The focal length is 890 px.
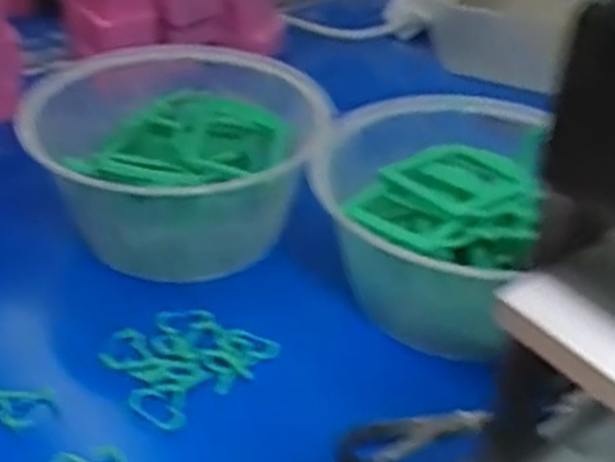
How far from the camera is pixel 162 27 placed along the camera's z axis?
2.140 ft

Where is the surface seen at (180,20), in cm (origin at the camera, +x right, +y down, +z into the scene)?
(-9.4, -15.4, 65.4)

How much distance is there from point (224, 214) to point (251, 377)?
87mm

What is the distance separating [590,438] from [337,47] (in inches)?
22.27

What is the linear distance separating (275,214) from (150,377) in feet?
0.374

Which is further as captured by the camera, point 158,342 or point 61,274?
point 61,274

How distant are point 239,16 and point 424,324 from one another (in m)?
0.339

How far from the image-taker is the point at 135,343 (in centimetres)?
43.8

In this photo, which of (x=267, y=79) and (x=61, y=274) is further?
(x=267, y=79)

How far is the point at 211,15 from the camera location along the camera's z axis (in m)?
0.665

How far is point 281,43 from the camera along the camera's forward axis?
28.18 inches

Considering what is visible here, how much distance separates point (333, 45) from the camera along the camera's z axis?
2.386 ft

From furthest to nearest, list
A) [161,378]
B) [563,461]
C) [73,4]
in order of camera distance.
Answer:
[73,4] > [161,378] > [563,461]

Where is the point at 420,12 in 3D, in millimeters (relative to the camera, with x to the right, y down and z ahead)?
(92, -178, 726)

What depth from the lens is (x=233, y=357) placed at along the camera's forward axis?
436 mm

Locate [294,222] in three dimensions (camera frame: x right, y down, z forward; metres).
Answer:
(-0.007, -0.005, 0.495)

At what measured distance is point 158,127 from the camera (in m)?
0.492

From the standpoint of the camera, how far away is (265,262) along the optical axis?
50.4cm

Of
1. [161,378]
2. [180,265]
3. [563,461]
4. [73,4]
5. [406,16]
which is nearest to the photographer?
[563,461]

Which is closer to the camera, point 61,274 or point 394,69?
point 61,274

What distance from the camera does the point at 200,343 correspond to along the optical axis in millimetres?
442

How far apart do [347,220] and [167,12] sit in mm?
304

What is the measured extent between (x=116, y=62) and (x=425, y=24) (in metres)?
0.296
